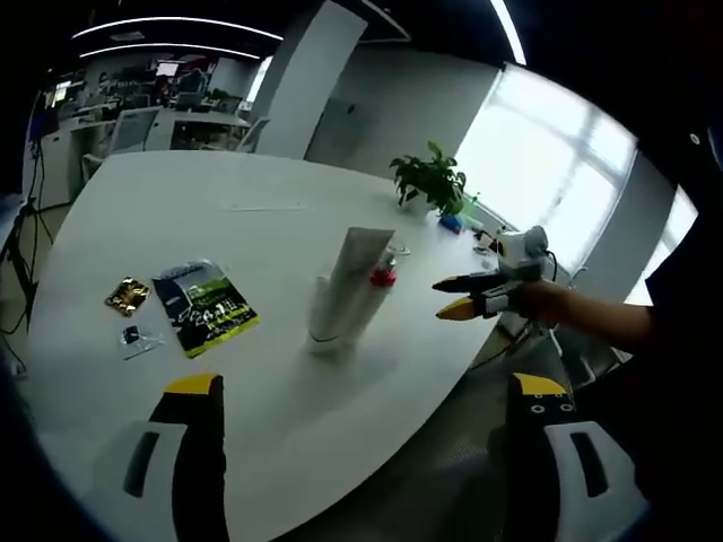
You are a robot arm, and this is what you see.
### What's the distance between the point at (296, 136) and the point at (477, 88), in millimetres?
~2347 millimetres.

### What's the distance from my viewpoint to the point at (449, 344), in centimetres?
~43.5 centimetres.

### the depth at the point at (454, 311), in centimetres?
~27.5 centimetres.

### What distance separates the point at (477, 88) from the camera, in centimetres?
~195.1 centimetres.

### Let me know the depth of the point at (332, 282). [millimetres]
~241 millimetres.

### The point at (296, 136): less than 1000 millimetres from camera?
No.

